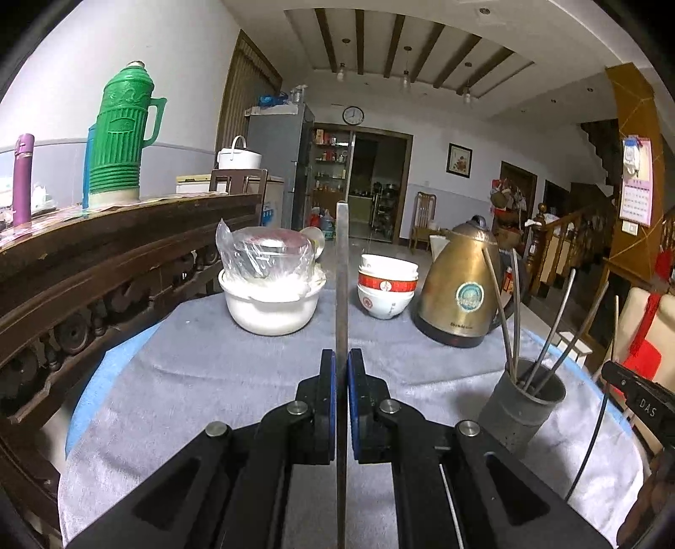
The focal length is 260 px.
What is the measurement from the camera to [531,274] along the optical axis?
2.533 meters

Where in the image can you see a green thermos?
(120, 135)

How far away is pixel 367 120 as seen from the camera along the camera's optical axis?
149.36 inches

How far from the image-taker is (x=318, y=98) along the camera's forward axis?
3638 millimetres

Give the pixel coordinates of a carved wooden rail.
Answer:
(106, 245)

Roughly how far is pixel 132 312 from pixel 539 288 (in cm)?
356.0

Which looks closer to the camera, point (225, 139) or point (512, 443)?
point (512, 443)

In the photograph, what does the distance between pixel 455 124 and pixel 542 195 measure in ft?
7.845

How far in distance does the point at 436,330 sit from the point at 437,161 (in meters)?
4.538

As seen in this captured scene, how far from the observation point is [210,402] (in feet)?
0.835

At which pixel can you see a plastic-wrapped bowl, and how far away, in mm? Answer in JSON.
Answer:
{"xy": [270, 292], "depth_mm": 355}

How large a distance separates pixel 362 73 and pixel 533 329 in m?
3.965

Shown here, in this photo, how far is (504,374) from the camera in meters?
0.212

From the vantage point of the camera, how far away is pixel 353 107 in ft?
12.137

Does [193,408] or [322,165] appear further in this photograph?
[322,165]

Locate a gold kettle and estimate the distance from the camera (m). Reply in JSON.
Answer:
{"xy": [460, 292], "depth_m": 0.404}

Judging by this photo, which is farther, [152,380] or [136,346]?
[136,346]

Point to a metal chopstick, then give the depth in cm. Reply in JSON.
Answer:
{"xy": [342, 275], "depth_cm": 12.8}

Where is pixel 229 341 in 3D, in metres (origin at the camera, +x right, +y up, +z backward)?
(-0.165, -0.080, -0.371)

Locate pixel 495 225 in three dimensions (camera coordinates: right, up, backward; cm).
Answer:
(311.3, 125.2, -427.5)

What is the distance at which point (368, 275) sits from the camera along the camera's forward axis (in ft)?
1.547

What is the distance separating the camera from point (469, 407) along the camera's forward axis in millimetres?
289

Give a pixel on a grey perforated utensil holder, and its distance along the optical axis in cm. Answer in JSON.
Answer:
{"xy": [521, 406], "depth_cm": 17.9}
